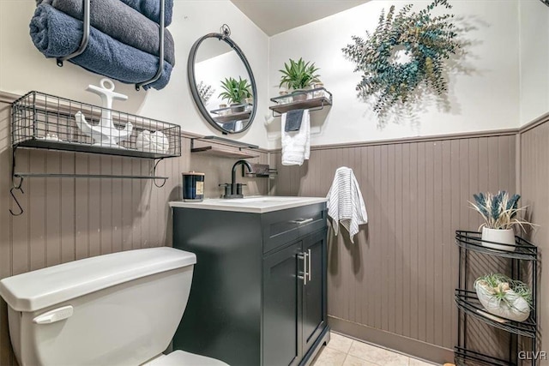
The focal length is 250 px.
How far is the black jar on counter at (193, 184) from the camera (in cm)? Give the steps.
Edges: (193, 171), (193, 201)
True span ≈ 15.4 cm
Apparent span = 201 − 171 = 30 px
Distance = focal length × true span ÷ apparent span = 250 × 15.4 ÷ 30 = 128.3 cm
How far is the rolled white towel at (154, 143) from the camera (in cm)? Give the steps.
Edges: (135, 140), (169, 143)
True span ≈ 15.2 cm
Apparent span = √((169 − 135)² + (143 − 140)²) = 34 px
Distance = focal length × true span ÷ apparent span = 250 × 15.2 ÷ 34 = 111.8 cm
